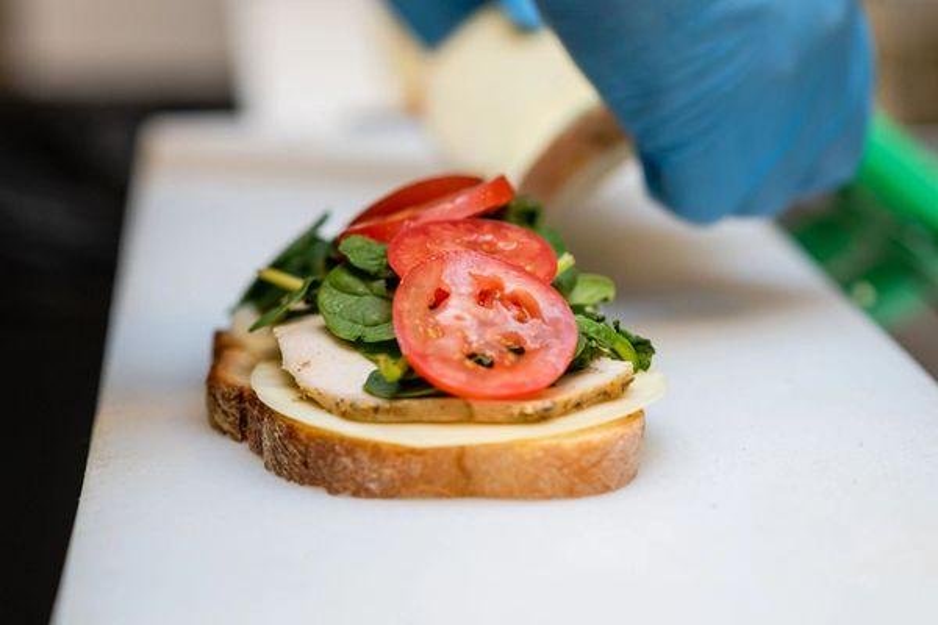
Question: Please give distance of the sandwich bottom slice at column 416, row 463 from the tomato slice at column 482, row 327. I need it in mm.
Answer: 46 mm.

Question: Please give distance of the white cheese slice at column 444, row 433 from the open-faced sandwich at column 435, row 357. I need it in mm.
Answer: 23 mm.

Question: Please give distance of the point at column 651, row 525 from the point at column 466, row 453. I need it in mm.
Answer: 60 mm.

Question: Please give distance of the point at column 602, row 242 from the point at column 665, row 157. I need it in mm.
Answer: 151 mm.

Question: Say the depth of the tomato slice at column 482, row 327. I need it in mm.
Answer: 728 mm.

